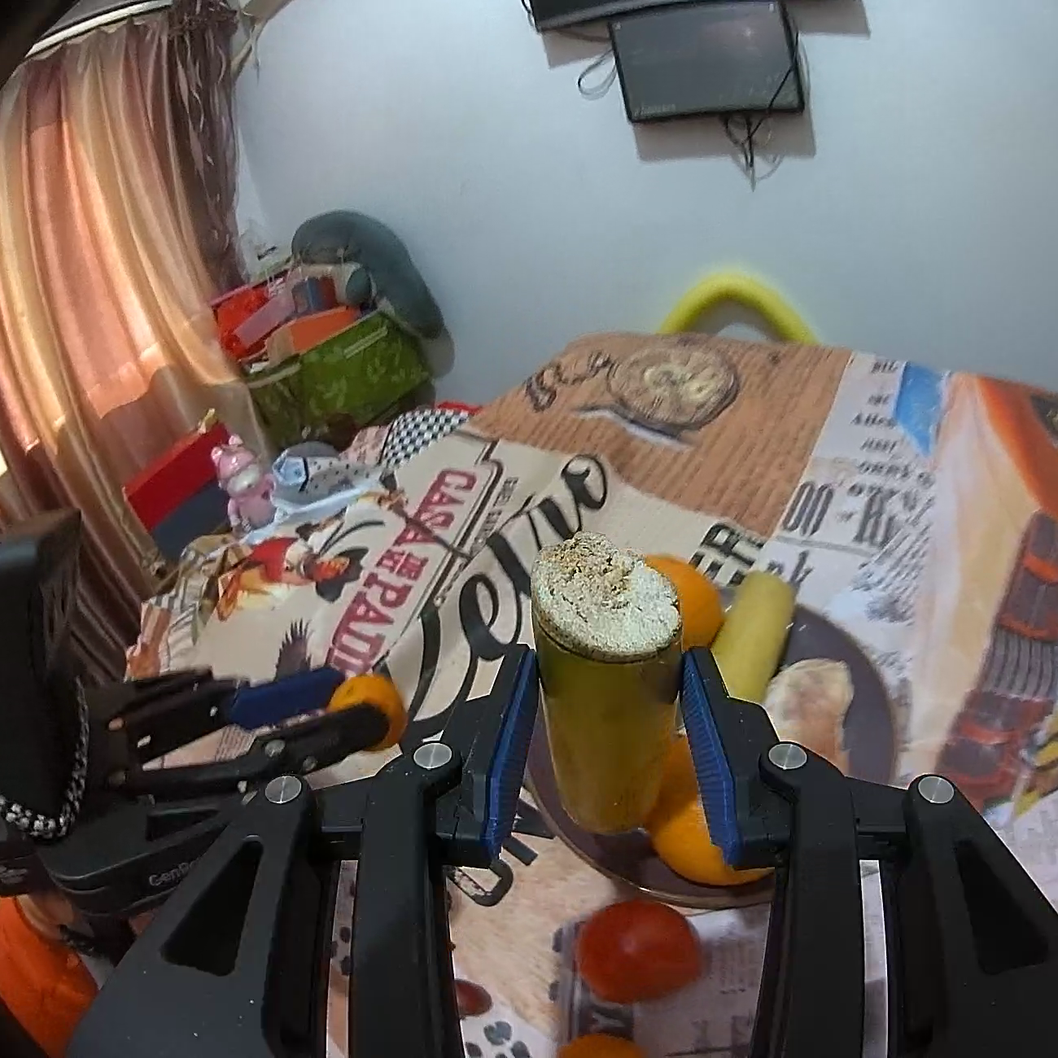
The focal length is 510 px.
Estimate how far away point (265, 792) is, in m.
0.06
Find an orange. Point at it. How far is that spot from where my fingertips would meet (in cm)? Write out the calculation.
Where the fingertips would meet: pixel (607, 678), depth ≈ 12.9 cm
Orange: pixel (697, 592), depth ≈ 25.5 cm
Forward = object depth − fingertip depth = 25.5 − 12.9 = 12.6 cm
Right of the fingertips ≈ 4.7 cm
Down from the fingertips ≈ -0.9 cm
Total distance = √(forward² + right² + down²) = √(12.6² + 4.7² + (-0.9)²) = 13.5 cm
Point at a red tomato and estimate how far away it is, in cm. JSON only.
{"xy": [639, 949], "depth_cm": 13.8}
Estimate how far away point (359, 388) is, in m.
1.31
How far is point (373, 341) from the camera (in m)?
1.32
